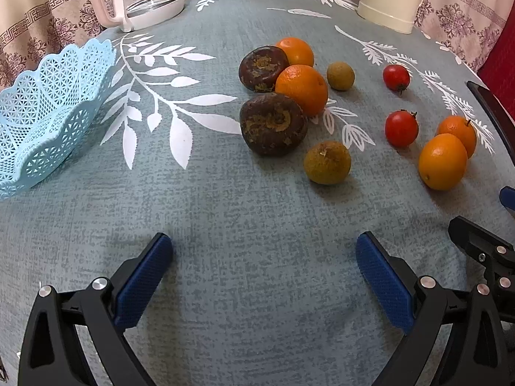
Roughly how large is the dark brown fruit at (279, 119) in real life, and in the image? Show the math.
Actual size ~ 4.0 cm
Opposite edges: (244, 140), (301, 108)
Apparent size = sqrt((301 - 244)**2 + (140 - 108)**2) = 65 px
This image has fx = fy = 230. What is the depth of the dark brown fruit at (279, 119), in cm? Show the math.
Depth = focal length * actual size / apparent size = 230 * 4.0 / 65 = 14.2 cm
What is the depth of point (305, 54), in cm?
18.2
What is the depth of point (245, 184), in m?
0.133
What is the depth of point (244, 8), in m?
0.328
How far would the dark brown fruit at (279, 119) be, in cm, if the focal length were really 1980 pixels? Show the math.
Depth = focal length * actual size / apparent size = 1980 * 4.0 / 65 = 121.8 cm
